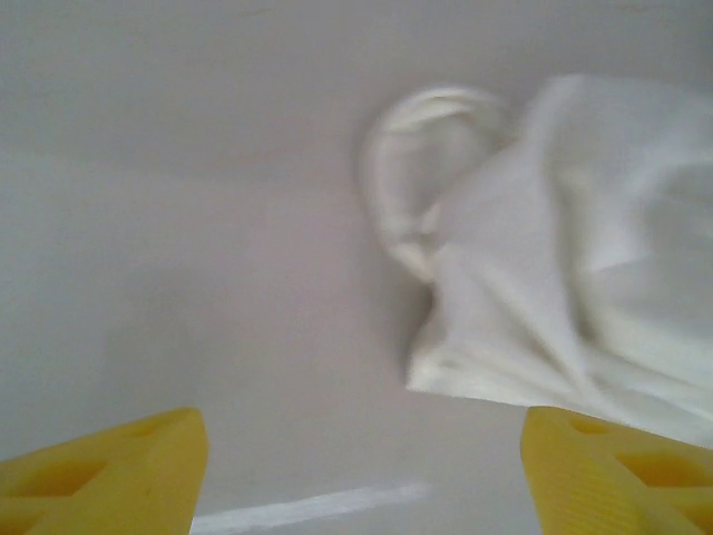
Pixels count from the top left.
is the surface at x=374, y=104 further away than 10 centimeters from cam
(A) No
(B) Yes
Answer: B
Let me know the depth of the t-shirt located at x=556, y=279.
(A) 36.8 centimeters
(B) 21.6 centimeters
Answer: B
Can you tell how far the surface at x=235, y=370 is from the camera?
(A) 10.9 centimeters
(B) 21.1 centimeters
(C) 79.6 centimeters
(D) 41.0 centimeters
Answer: B
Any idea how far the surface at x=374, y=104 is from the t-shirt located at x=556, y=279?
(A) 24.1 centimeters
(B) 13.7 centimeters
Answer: B
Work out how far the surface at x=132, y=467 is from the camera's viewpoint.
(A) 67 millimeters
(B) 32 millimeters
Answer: A
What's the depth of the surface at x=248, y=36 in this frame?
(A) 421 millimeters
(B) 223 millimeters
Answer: B
